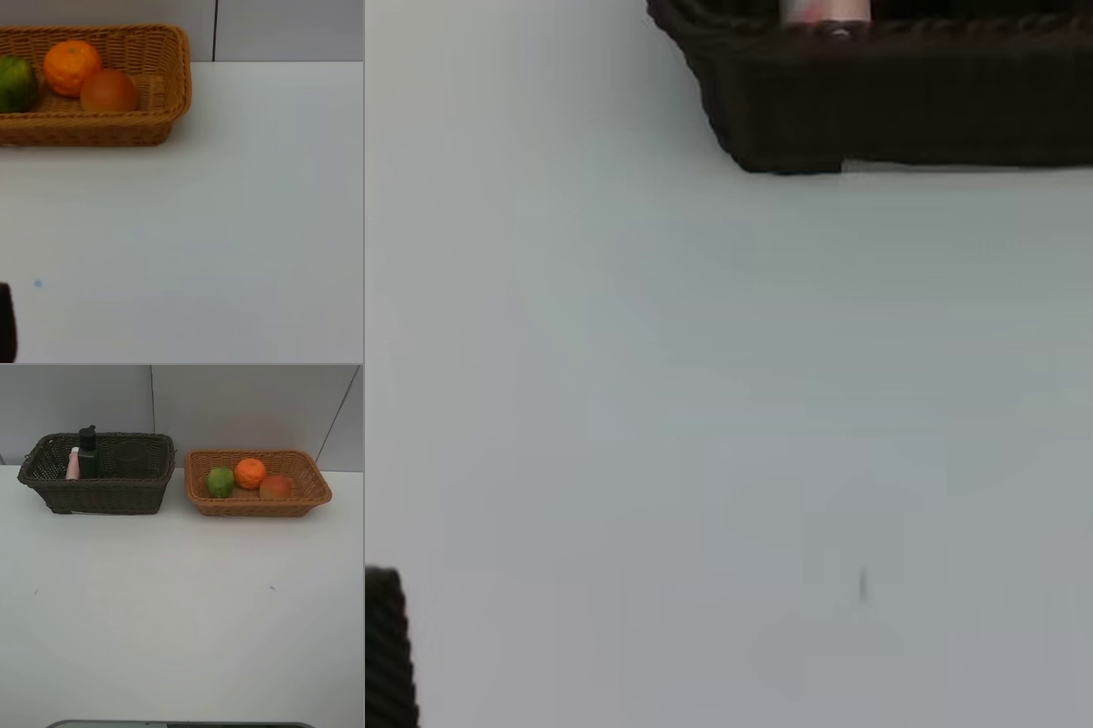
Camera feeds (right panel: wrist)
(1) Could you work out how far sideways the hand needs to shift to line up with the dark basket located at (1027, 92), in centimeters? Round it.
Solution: Roughly 8 cm to the right.
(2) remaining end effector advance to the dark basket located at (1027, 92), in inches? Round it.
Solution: 17 in from the fingertips.
